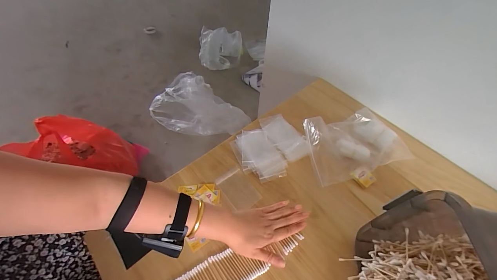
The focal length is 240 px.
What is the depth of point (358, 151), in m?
0.580
